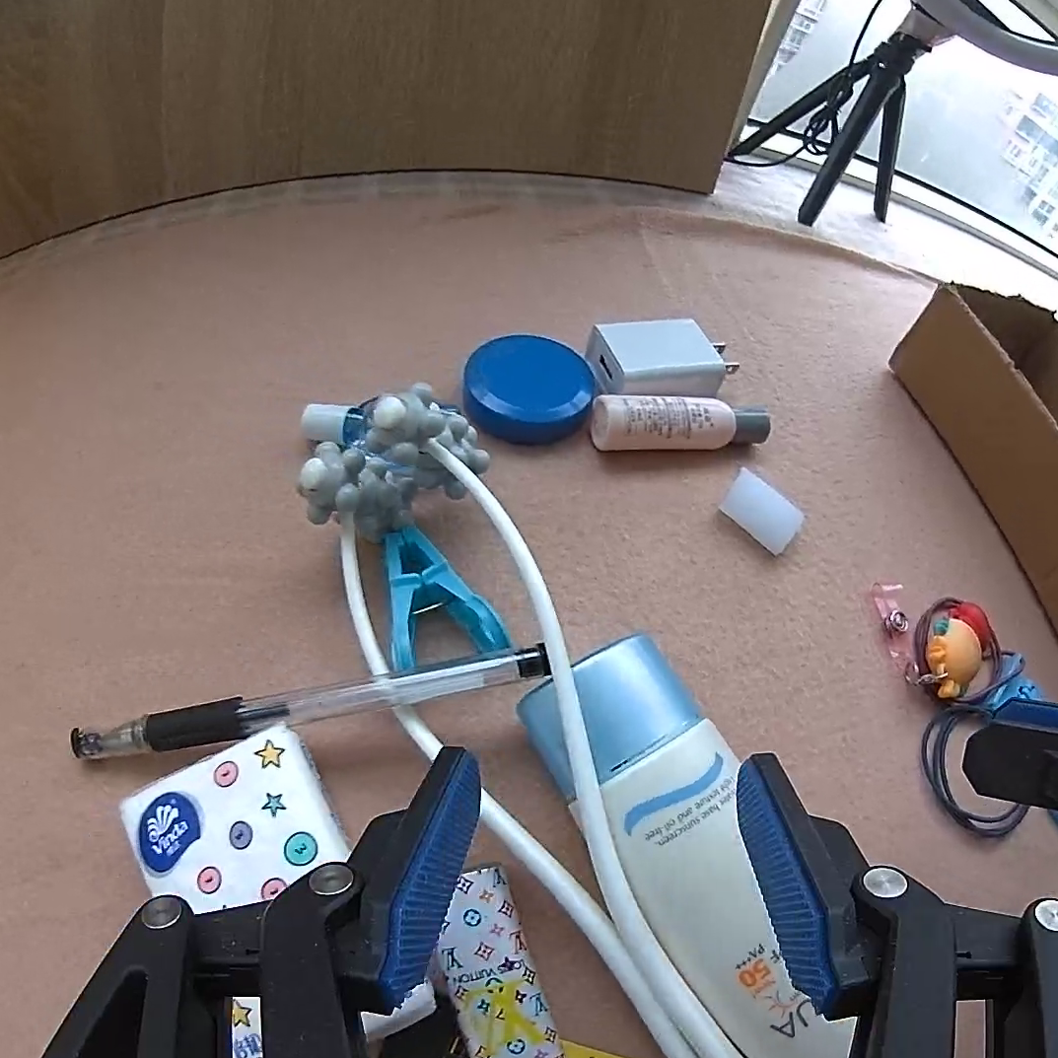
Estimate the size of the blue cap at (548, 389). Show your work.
Physical span: about 4.8 cm
Opposite edges: (463, 389), (596, 389)
Span in the image = 596 - 463 = 133 px
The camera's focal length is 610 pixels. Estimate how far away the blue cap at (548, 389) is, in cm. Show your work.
Distance = focal length * physical span / span in the image = 610 * 4.8 / 133 = 22.0 cm
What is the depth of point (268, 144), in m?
0.24
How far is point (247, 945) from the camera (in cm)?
6.1
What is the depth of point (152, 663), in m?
0.14
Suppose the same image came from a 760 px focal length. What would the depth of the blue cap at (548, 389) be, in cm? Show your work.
Distance = focal length * physical span / span in the image = 760 * 4.8 / 133 = 27.4 cm
